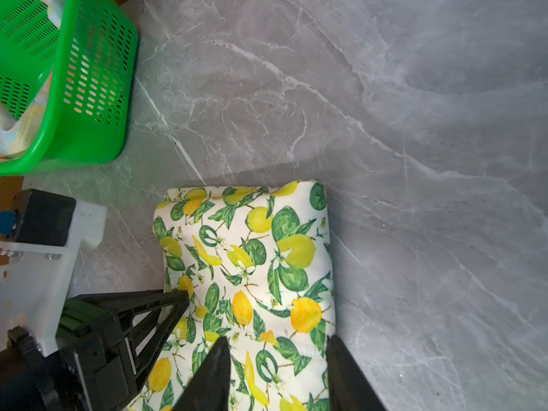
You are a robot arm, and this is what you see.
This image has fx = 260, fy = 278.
- Need to know the nearer one: the spot at <469, 252> or the spot at <372, 9>.
- The spot at <469, 252>
- If you measured straight from the spot at <270, 233> to the spot at <318, 340> with a ruler, what would you get (millimetres)?
- About 75 millimeters
- Need to know if the spot at <318, 340> is further from the camera than the spot at <150, 45>. (yes/no)
- No
